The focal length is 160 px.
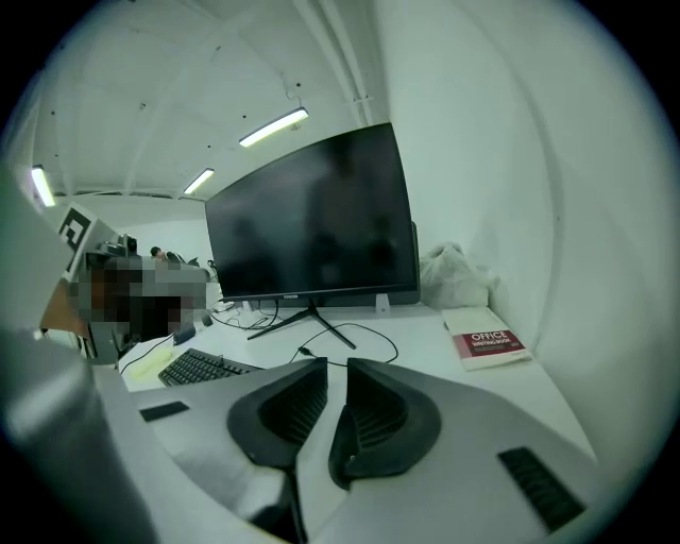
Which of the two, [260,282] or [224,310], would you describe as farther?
[224,310]

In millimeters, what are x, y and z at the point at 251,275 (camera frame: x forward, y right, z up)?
(428, -258, -5)

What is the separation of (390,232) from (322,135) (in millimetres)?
3529

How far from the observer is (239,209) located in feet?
1.276

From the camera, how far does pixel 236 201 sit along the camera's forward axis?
0.386 meters

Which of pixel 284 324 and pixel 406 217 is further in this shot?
pixel 284 324

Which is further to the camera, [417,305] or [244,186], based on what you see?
[417,305]

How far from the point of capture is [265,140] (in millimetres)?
2486

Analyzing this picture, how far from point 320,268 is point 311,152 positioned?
0.266 meters

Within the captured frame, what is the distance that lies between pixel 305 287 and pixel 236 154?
4093 millimetres

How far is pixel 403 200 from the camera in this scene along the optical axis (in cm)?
28.6

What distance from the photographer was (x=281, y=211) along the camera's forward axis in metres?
0.357

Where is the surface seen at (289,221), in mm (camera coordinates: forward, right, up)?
(358, -121, 123)

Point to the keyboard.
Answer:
(200,366)

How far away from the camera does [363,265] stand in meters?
0.336

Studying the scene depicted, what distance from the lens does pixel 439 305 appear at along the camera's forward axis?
15.73 inches

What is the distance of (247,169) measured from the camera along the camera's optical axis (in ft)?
10.429

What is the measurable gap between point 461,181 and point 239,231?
767mm
